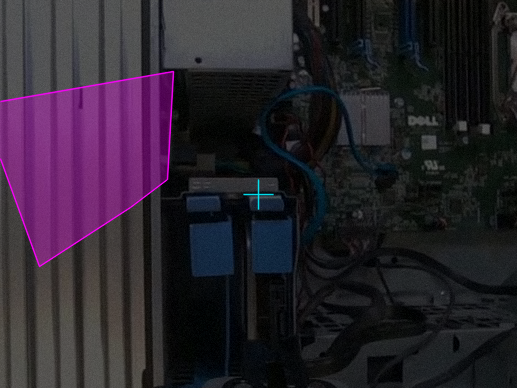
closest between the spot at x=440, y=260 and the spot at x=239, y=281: The spot at x=239, y=281
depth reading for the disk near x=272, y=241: 22cm
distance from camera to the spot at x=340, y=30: 37cm
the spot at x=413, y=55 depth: 37cm
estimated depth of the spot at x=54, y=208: 35cm
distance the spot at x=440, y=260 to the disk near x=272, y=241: 23cm
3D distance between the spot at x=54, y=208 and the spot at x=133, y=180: 7cm
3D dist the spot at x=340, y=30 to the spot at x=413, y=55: 6cm
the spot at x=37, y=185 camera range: 35cm
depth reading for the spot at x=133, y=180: 36cm
